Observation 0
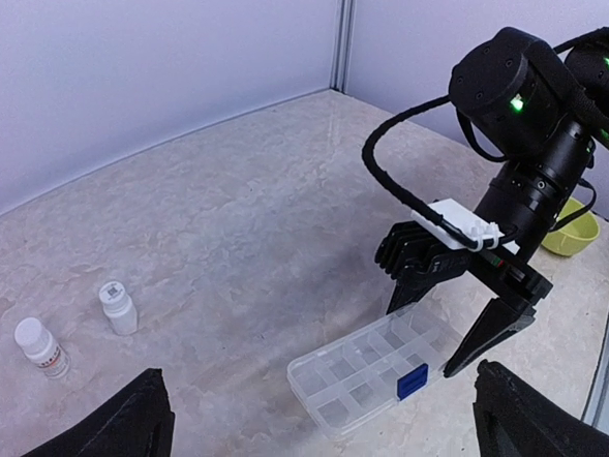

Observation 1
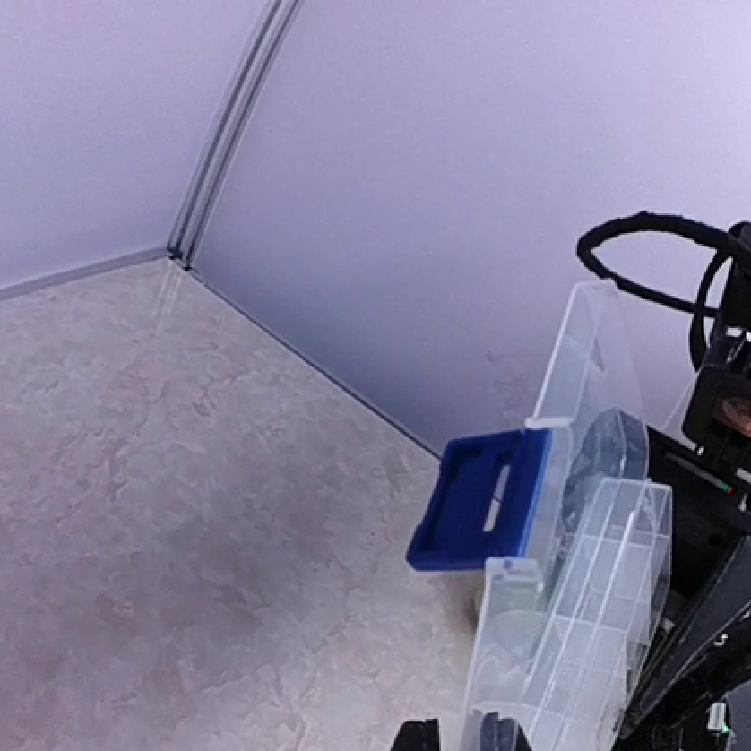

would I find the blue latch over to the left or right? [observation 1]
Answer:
right
